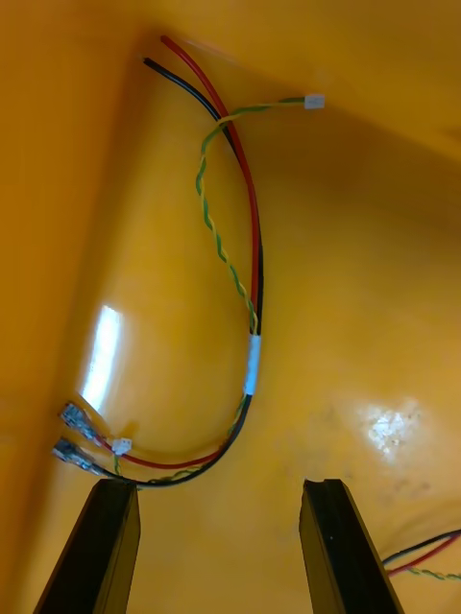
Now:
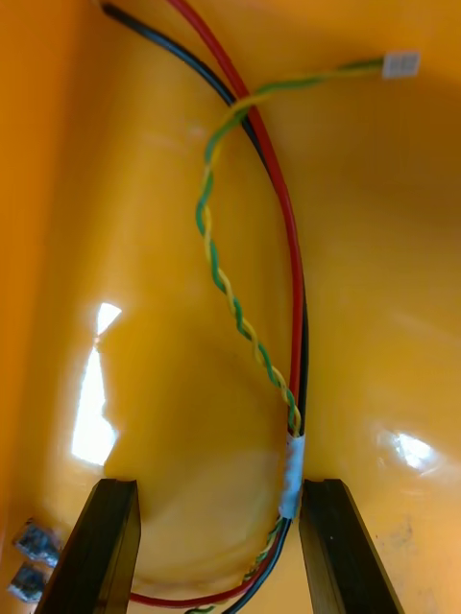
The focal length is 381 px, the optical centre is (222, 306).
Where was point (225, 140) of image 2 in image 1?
[213, 140]
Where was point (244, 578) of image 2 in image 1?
[218, 447]
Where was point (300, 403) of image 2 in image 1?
[257, 310]
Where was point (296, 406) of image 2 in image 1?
[254, 312]
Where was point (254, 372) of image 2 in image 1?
[228, 291]
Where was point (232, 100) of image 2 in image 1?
[218, 117]
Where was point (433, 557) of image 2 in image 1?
[349, 431]
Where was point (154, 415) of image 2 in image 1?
[161, 321]
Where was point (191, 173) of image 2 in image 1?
[192, 159]
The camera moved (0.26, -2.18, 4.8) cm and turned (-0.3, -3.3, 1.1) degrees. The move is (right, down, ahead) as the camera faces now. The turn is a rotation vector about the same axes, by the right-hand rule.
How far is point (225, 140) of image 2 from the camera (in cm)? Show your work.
Same point in image 1: (213, 140)
Lens distortion: small
With the camera's turn undone = (213, 140) rotated by (0.3, 3.3, -1.1) degrees = (232, 138)
Shift in x = 232 − 225 = 7 px, too small to triangulate
Depth by eye ≈ 7.2 cm
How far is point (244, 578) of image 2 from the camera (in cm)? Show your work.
Same point in image 1: (218, 447)
Lens distortion: too large to triangulate
Depth by eye ≈ 11.0 cm
